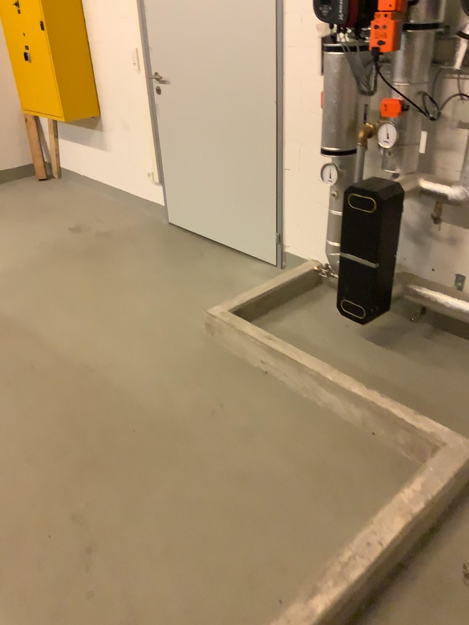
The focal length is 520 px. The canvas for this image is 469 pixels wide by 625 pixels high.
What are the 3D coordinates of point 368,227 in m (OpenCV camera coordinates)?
(0.54, -0.31, 2.08)

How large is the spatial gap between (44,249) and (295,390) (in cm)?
229

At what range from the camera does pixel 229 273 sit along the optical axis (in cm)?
315

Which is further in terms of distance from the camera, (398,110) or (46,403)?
(46,403)

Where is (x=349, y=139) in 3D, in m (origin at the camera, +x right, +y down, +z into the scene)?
(0.50, -0.71, 2.23)

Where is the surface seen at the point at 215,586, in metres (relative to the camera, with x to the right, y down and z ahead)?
(-0.05, 0.79, 1.46)

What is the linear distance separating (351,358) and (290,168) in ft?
3.65

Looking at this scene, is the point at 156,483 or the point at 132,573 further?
the point at 156,483

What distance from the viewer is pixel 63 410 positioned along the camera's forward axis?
7.02 ft

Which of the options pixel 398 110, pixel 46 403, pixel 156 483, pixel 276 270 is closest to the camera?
pixel 156 483

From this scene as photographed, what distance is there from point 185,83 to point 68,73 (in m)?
1.24

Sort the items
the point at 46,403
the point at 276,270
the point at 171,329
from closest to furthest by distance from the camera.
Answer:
the point at 46,403
the point at 171,329
the point at 276,270

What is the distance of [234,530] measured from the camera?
1.61 m

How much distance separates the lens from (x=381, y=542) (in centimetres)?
141

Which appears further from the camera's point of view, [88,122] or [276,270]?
[88,122]

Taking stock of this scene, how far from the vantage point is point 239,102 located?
9.63 feet

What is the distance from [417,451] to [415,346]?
2.30ft

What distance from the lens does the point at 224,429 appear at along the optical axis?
78.9 inches

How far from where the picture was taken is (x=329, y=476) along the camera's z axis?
70.3 inches

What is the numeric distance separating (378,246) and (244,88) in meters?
1.33

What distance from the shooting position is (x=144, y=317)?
2750 millimetres

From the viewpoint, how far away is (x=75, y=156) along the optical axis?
4844 mm

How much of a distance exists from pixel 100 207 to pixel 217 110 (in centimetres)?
161
